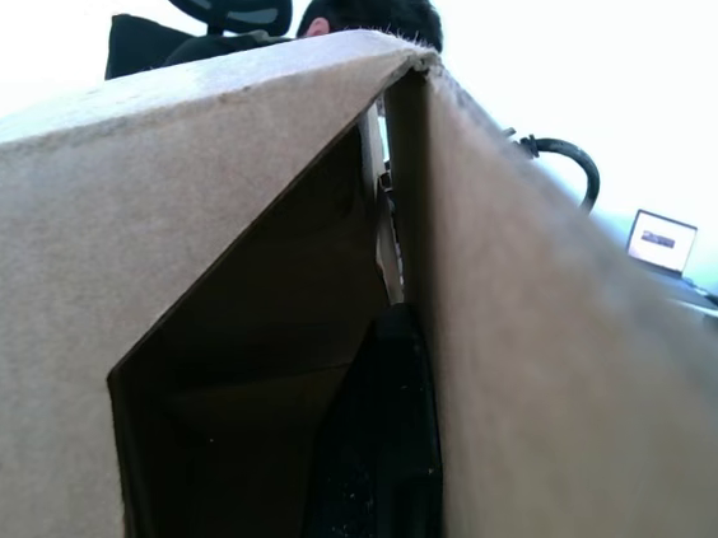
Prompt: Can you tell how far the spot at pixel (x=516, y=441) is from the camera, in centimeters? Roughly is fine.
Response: 5 cm.

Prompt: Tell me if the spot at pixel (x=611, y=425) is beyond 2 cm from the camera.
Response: Yes.

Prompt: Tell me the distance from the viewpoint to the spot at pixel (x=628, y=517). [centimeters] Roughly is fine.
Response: 4 cm.

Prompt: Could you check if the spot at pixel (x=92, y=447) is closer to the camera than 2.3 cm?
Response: No.

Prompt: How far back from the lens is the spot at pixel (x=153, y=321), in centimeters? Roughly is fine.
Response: 5 cm.

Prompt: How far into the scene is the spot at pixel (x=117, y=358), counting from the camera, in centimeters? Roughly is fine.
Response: 5 cm.

